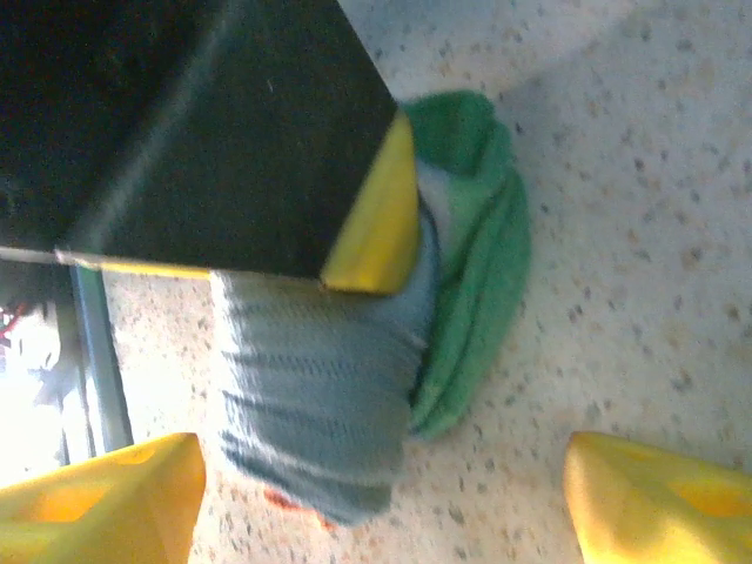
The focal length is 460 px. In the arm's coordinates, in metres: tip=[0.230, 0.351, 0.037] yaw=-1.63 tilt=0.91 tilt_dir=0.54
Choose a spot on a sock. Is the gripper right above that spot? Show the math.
Sock: at (317, 400)
Where the gripper would land: (451, 446)
Gap right in the picture: about -0.014 m
Gap up in the picture: about 0.012 m
Picture right, in the arm's axes = (cos(yaw), sin(yaw)) = (cos(-1.63), sin(-1.63)) = (-0.059, -0.998)
Picture up, in the arm's axes = (-sin(yaw), cos(yaw)) = (0.998, -0.059)
Move = gap right * picture right + gap up * picture up = -0.014 * (-0.059, -0.998) + 0.012 * (0.998, -0.059) = (0.013, 0.013) m
Target = tip + move = (0.230, 0.351) + (0.013, 0.013) = (0.243, 0.364) m
Length of the move = sqrt(0.013^2 + 0.013^2) = 0.018 m
Lined up (within 0.02 m)? 0.018 < 0.02, so yes
